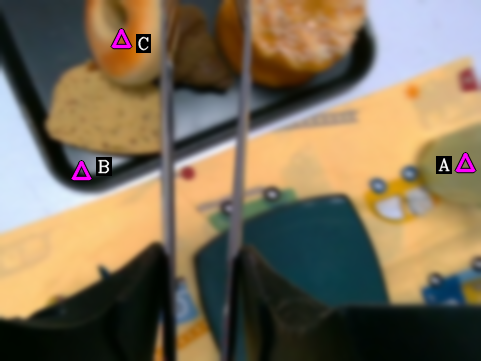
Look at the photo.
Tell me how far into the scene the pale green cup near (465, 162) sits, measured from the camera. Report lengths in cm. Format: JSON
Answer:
{"estimate_cm": 30.7}
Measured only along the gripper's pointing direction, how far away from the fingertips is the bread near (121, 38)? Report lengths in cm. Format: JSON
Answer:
{"estimate_cm": 19.1}
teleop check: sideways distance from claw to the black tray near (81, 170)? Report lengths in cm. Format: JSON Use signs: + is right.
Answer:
{"right_cm": -12.6}
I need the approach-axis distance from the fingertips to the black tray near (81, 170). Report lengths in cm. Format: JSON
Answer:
{"estimate_cm": 16.2}
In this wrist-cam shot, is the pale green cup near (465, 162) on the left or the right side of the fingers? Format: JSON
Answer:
{"estimate": "right"}
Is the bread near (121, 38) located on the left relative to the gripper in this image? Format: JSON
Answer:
{"estimate": true}
